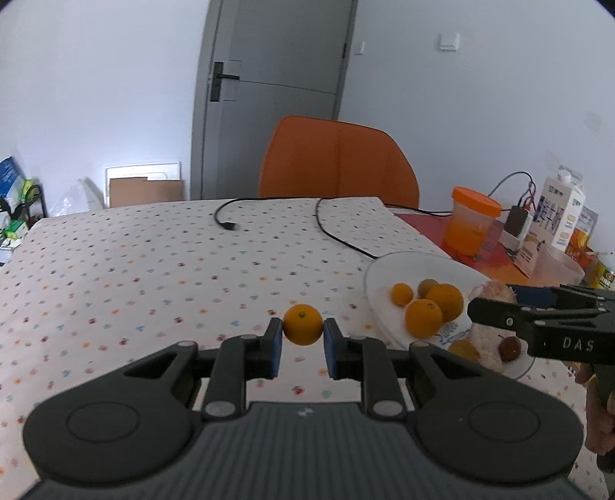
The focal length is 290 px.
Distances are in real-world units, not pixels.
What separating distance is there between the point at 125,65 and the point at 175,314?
1588 millimetres

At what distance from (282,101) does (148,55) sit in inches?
33.02

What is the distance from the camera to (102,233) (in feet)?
1.12

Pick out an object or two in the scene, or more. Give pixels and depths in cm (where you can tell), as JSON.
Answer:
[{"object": "grey door", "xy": [269, 96], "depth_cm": 144.7}, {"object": "orange chair", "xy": [338, 162], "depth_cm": 76.8}, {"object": "small red fruit", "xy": [509, 348], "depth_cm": 21.9}, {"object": "milk carton", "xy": [559, 215]}, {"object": "black cable", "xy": [351, 246]}, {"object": "worktop", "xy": [135, 269], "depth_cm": 28.4}]

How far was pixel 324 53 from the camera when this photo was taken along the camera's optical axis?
1.41m

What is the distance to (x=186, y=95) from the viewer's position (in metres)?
1.28

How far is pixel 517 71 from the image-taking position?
1.938ft

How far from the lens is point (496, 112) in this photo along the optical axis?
2.356 feet

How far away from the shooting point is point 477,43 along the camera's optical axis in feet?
2.26

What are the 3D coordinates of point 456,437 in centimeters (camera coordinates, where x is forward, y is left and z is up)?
(4.5, -3.2, -3.8)

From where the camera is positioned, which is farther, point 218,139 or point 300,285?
point 218,139

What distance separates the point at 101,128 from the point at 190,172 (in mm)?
618

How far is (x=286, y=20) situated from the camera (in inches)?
47.96

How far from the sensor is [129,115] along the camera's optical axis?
120.3 cm

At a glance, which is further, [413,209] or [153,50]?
[153,50]

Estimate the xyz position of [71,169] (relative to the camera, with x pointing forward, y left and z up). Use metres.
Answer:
(1.183, 1.357, 0.507)

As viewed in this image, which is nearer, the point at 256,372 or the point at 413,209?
the point at 256,372

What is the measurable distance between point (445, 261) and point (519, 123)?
28.72 inches
